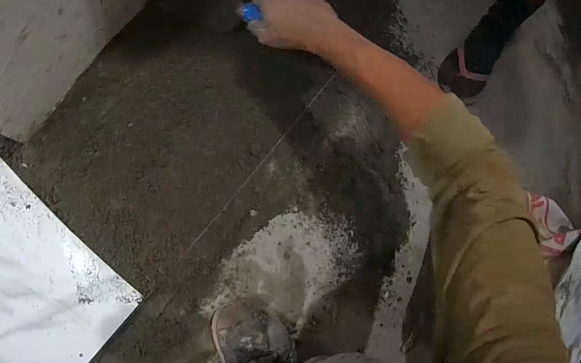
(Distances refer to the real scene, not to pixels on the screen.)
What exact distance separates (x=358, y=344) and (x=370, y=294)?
95mm

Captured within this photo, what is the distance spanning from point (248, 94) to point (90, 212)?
1.058 feet

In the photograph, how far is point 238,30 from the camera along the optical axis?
0.552 m

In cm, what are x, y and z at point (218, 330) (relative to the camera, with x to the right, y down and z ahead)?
(-10.2, 22.7, 47.1)

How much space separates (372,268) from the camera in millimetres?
568

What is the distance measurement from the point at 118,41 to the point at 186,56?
0.132m

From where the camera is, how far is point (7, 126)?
0.378 meters

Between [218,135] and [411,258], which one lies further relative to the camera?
[411,258]

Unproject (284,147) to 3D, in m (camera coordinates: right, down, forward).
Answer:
(-0.009, -0.054, 0.542)

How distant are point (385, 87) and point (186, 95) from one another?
0.333 metres

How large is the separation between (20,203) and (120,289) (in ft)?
0.770

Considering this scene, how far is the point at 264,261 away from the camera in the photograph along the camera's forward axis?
52.8 cm

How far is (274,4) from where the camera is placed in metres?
0.393

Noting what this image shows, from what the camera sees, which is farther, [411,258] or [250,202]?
[411,258]

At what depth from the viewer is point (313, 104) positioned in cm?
56.5

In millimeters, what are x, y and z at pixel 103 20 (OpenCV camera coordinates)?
(-290, -277, 452)

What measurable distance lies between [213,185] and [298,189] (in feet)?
0.446

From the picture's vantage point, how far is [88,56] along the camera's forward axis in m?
0.481

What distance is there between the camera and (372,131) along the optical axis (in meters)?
0.584

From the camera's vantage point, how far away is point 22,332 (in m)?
0.409
